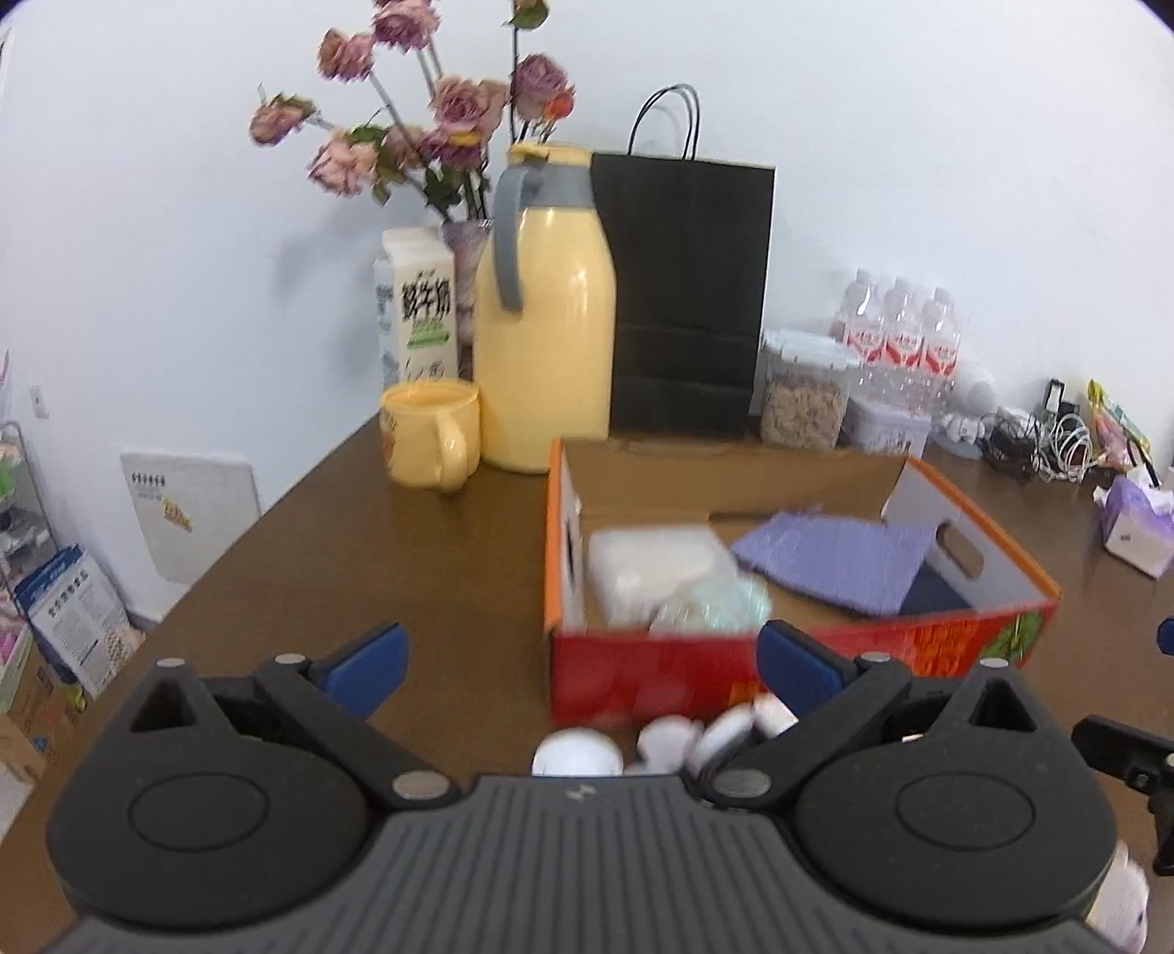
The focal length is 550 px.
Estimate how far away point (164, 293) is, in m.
0.735
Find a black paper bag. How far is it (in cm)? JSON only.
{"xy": [687, 227], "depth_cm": 54.9}
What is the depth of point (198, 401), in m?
0.825
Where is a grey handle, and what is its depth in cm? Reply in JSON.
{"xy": [507, 203], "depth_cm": 39.1}
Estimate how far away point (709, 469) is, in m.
0.444
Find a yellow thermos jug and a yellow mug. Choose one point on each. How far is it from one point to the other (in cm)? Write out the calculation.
Yellow thermos jug: at (544, 319), depth ≈ 46.7 cm
Yellow mug: at (430, 422), depth ≈ 46.0 cm
Offset across the image ≈ 13.4 cm
Depth offset = 46.7 - 46.0 = 0.7 cm
Total distance = √(offset across the image² + depth offset²) = √(13.4² + 0.7²) = 13.4 cm
